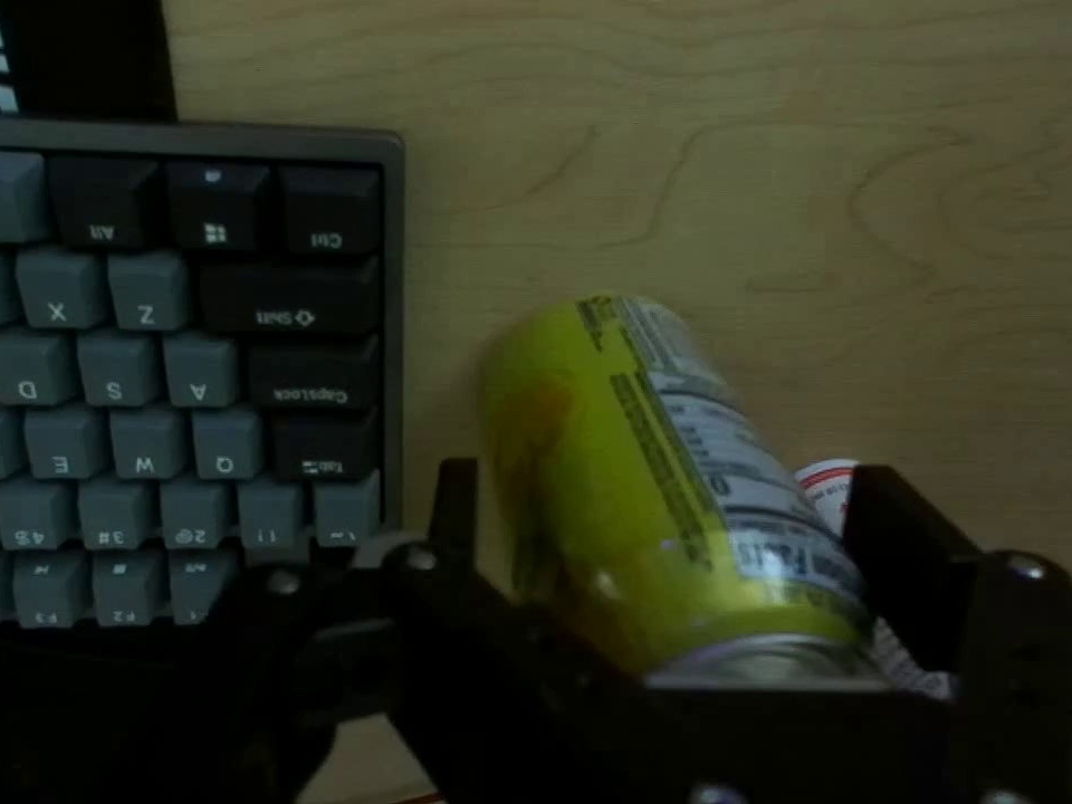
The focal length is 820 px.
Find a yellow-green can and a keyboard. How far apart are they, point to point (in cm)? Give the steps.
Yellow-green can: pixel (656, 469), depth ≈ 16.2 cm
Keyboard: pixel (143, 369), depth ≈ 19.6 cm
Difference in the image plane ≈ 11.9 cm
Depth difference = 19.6 − 16.2 = 3.4 cm
Distance = √(difference in the image plane² + depth difference²) = √(11.9² + 3.4²) = 12.4 cm
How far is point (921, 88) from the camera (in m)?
0.212
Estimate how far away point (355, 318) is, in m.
0.196
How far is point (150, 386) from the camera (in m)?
0.199
